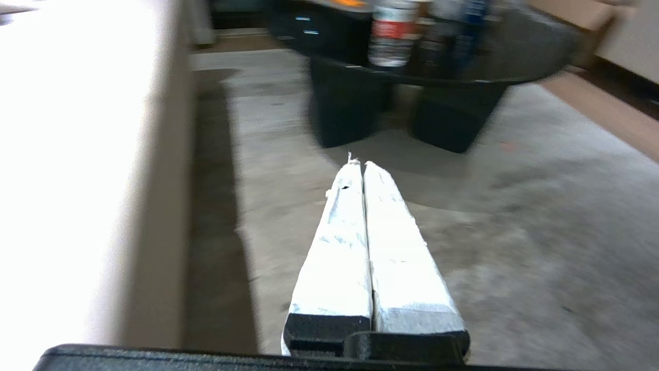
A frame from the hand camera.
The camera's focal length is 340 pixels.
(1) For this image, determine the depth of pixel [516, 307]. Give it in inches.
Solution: 31.2 in
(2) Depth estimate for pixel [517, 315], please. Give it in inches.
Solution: 30.7 in
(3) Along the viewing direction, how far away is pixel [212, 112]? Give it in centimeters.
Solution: 134.4 cm
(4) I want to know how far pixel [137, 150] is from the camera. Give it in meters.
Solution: 0.505 m
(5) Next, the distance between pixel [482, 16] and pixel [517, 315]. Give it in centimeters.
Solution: 80.4 cm
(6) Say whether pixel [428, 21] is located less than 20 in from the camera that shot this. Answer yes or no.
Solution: No
